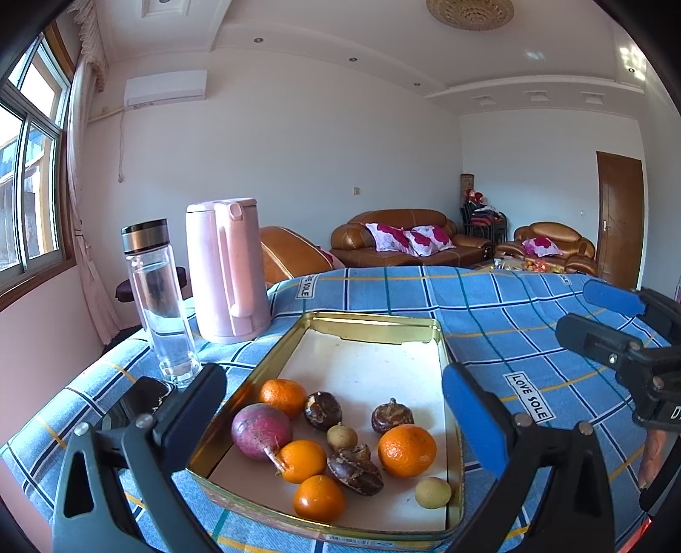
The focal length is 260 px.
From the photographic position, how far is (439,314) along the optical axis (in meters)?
0.435

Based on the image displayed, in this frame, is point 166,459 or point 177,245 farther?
point 177,245

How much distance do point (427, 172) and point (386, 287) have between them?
3718mm

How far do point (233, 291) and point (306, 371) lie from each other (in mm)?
156

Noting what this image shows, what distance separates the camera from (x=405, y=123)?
120.09 inches

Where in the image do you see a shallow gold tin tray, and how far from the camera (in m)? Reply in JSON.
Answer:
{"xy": [375, 323], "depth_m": 0.362}

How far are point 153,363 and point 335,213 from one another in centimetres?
273.1

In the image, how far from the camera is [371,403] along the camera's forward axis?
0.258 m

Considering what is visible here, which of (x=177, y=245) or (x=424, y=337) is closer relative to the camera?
(x=424, y=337)

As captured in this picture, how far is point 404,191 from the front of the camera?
10.829ft

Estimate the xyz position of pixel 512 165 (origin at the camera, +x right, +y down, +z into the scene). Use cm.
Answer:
(295.5, -206.8, 314.9)

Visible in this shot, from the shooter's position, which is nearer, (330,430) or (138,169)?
(330,430)

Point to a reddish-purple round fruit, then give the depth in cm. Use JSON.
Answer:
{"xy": [261, 431], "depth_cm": 17.4}

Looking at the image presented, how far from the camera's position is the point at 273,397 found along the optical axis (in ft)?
0.726

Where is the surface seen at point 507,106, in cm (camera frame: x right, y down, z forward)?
(287.9, -303.5, 273.0)

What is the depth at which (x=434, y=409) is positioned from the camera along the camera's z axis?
236 millimetres

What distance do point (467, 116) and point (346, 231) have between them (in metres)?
3.535

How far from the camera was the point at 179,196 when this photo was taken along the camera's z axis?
75.52 inches

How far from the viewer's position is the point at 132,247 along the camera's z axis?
22.9 centimetres
